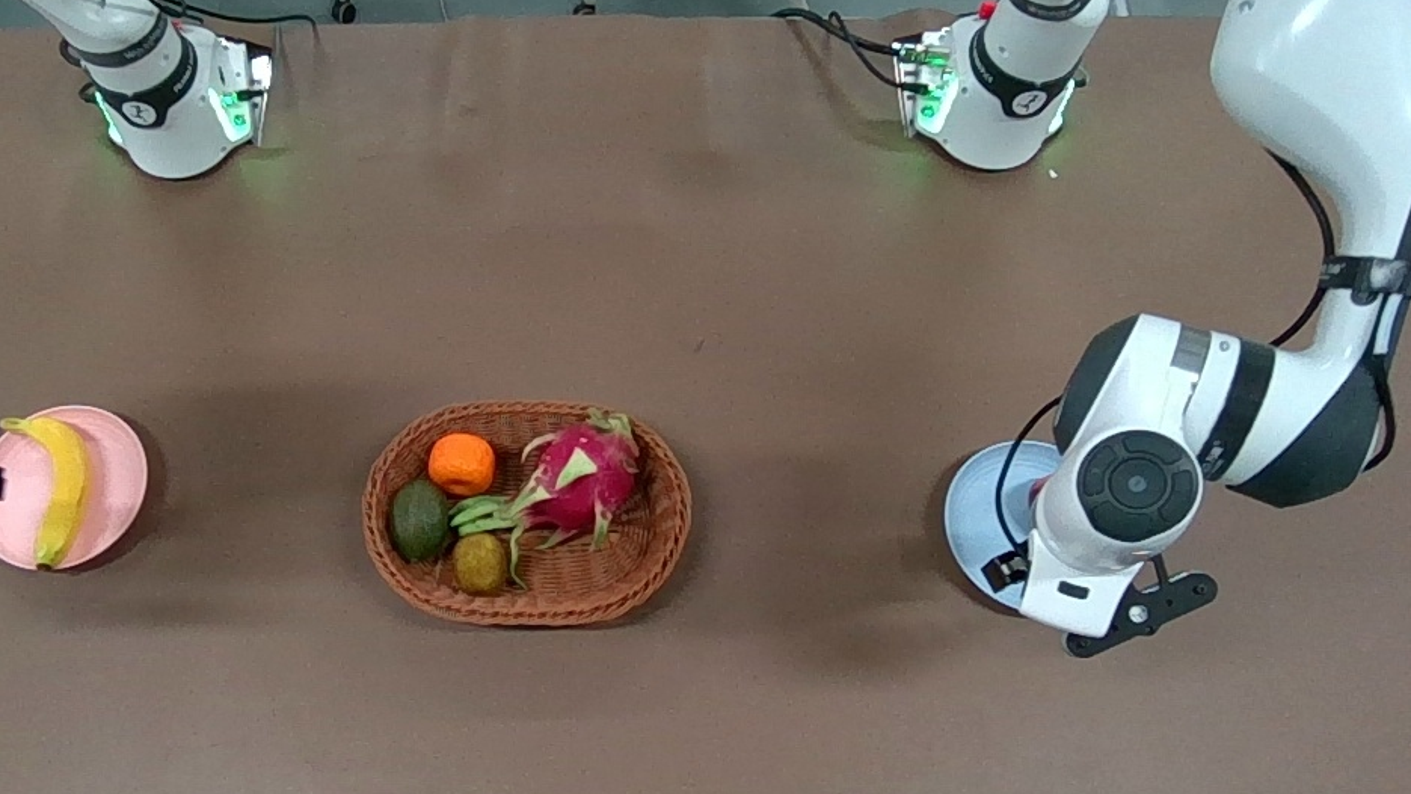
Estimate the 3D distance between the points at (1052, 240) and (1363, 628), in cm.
54.9
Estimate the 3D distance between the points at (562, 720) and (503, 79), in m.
0.841
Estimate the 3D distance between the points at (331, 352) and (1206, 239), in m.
1.095
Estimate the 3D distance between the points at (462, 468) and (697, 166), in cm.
52.8
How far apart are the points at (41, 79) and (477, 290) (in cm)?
68.8
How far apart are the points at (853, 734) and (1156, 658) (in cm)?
34.2
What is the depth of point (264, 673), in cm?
106.8
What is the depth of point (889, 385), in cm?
117.2
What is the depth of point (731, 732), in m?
1.035
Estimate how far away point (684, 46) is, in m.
1.344
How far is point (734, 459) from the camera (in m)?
1.147
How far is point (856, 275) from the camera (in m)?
1.225
